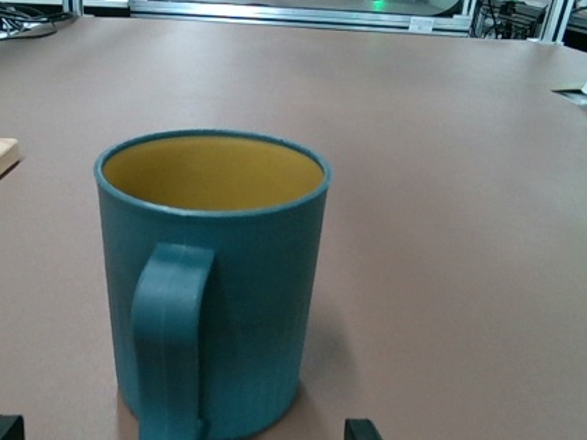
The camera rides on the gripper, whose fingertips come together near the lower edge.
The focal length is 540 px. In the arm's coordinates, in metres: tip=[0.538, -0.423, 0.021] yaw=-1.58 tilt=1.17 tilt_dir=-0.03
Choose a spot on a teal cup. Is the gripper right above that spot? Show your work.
Teal cup: pixel (211, 213)
Going straight down, the gripper lands at: (186, 427)
Gap right in the image ~ 0.006 m
Gap up in the image ~ 0.015 m
Image right, in the arm's axes = (cos(yaw), sin(yaw)) = (cos(-1.58), sin(-1.58)) = (-0.009, -1.000)
Image up, in the arm's axes = (-sin(yaw), cos(yaw)) = (1.000, -0.009)
Move = gap right * image right + gap up * image up = 0.006 * (-0.009, -1.000) + 0.015 * (1.000, -0.009) = (0.015, -0.006) m
Target = tip + move = (0.538, -0.423) + (0.015, -0.006) = (0.553, -0.429) m
Distance to move = sqrt(0.015**2 + (-0.006)**2) = 0.016 m
Lined up (within 0.02 m)? 0.016 < 0.02, so yes
